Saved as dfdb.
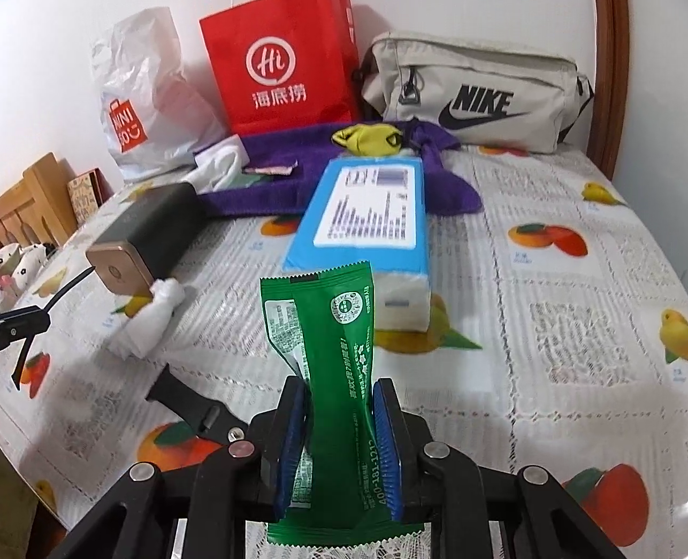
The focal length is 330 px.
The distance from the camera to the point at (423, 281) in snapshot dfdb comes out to 186 millimeters.
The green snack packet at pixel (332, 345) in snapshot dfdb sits 125 millimeters from the camera.
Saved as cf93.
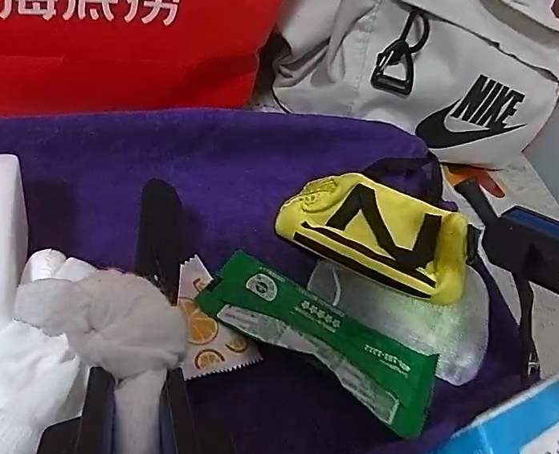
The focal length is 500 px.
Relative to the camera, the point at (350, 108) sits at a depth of 350 millimeters.
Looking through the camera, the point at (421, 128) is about 375 millimeters away.
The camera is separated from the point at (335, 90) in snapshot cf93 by 346 millimeters.
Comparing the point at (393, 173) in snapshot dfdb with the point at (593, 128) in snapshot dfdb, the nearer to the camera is the point at (393, 173) in snapshot dfdb.
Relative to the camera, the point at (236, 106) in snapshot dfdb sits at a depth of 504 millimeters.
